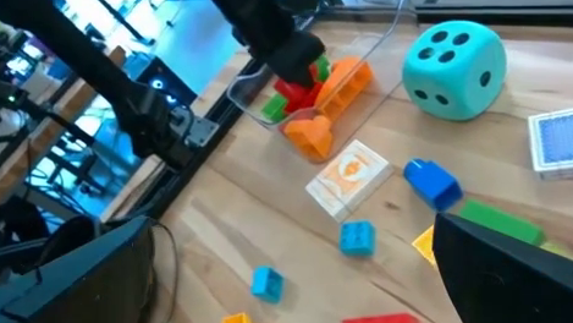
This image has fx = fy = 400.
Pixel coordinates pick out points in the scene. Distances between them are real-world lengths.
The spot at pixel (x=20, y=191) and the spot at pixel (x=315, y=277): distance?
~57.5 inches
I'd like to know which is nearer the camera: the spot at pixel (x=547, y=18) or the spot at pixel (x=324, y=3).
Going with the spot at pixel (x=547, y=18).
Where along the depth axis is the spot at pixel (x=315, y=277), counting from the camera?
I'd say 17.9 inches.
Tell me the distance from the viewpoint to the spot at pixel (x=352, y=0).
Somewhere near 28.4 inches.
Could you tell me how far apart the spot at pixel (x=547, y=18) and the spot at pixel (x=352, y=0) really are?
Around 13.1 inches, point to point.
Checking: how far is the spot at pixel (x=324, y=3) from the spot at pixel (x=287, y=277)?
About 20.9 inches, straight-line.
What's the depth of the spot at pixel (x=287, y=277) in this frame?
Looks like 18.7 inches.
